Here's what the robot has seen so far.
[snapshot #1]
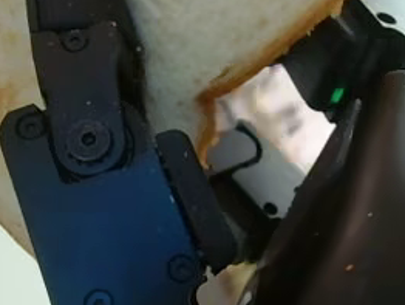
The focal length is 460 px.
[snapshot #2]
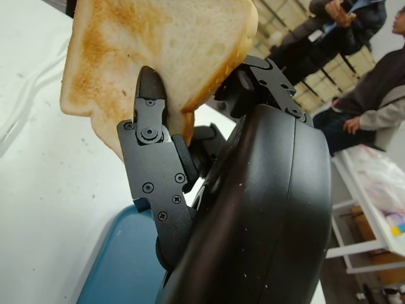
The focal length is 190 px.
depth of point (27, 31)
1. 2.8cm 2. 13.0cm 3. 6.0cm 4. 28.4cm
4
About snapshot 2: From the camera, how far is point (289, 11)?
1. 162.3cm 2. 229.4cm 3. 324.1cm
2
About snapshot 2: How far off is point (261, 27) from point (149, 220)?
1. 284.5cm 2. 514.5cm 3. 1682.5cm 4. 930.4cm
1
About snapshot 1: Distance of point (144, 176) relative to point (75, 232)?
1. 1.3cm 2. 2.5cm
1
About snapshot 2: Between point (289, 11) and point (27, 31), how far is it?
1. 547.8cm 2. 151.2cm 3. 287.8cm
3
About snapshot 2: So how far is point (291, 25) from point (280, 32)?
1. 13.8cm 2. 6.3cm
1
